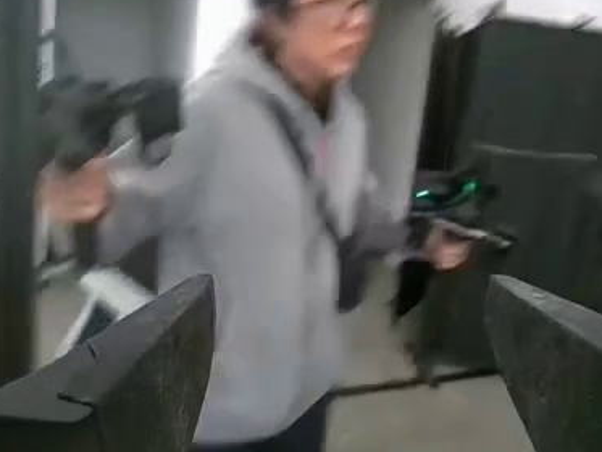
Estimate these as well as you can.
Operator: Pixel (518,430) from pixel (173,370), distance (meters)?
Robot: 2.535 m
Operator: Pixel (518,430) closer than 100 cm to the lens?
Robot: no
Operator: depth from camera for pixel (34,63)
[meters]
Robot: 0.247 m
